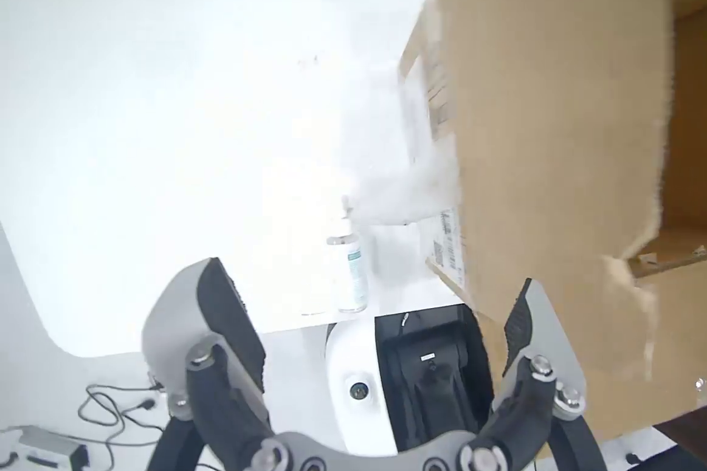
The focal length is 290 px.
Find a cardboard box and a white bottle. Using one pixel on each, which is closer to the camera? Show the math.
Cardboard box: pixel (598, 89), depth ≈ 10.9 cm
White bottle: pixel (349, 278), depth ≈ 34.7 cm
Depths: 10.9 < 34.7
Answer: cardboard box
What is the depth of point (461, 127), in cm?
19.2
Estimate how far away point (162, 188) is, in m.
0.33
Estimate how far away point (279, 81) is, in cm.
31.3
